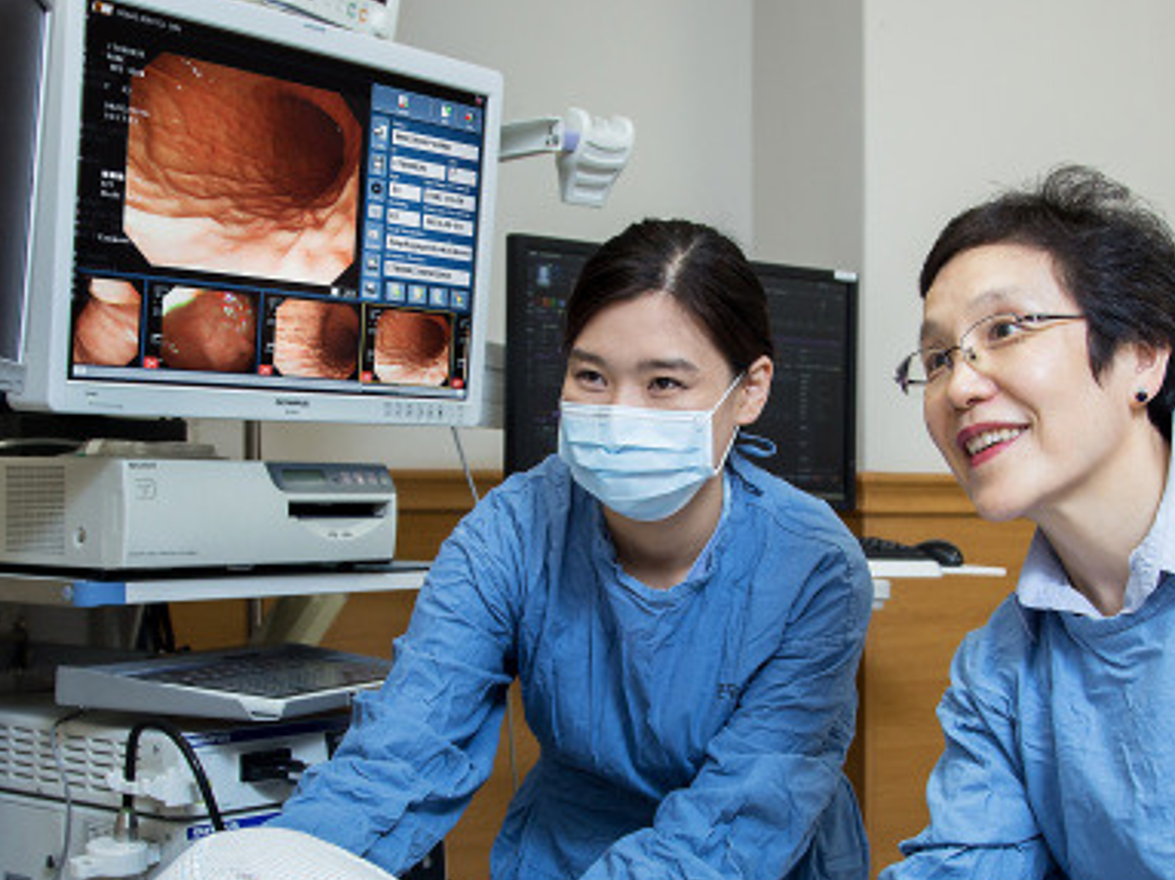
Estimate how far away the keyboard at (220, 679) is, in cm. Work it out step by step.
Edges: (53, 696), (385, 677)
Physical span ≈ 34.0 cm
Span in pixels = sqrt((385 - 53)^2 + (696 - 677)^2) = 333 px
Focal length ≈ 1540 px
Distance = focal length * physical span / span in pixels = 1540 * 34.0 / 333 = 157.2 cm
